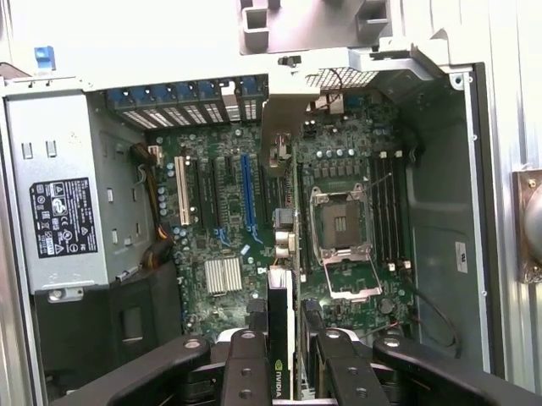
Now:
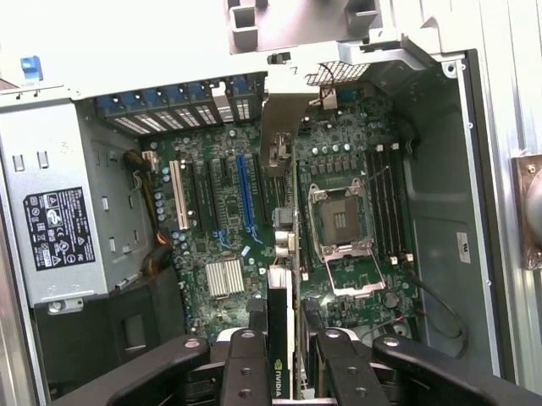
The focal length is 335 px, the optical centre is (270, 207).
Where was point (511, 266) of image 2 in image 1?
[507, 279]
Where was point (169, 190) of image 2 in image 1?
[173, 185]
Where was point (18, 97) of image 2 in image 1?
[30, 86]
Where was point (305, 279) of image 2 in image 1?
[303, 281]
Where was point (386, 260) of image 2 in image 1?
[384, 267]
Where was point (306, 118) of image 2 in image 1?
[312, 122]
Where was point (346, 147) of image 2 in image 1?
[350, 152]
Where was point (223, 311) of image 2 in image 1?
[220, 309]
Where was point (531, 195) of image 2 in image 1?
[530, 209]
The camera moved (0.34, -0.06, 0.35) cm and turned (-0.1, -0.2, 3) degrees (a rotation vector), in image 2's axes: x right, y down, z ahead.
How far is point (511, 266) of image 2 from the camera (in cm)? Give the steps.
In image 1: (507, 279)
Lens distortion: small
With the camera's turn undone = (507, 279) rotated by (0.1, 0.2, -3) degrees = (512, 266)
Disparity in x = 512 - 511 = 1 px, too small to triangulate
Estimated depth: about 46.8 cm
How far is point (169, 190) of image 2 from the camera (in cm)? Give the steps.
In image 1: (173, 185)
Lens distortion: small
With the camera's turn undone = (173, 185) rotated by (0.1, 0.2, -3) degrees = (173, 190)
Disparity in x = 173 - 169 = 4 px, too small to triangulate
Estimated depth: about 41.7 cm
